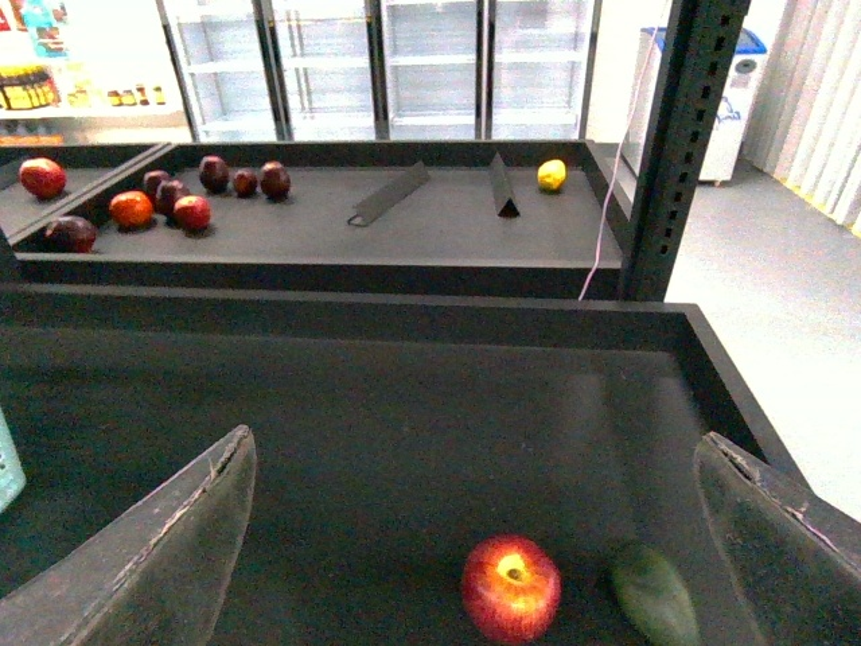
Which way, right or left in the camera view, would the dark green oblong fruit at pixel column 651, row 592 need to slide to close the horizontal gap with the apple?

left

In a horizontally mirrored copy of this shot, the apple sits on which side of the dark green oblong fruit at pixel column 651, row 592, right or left?

right

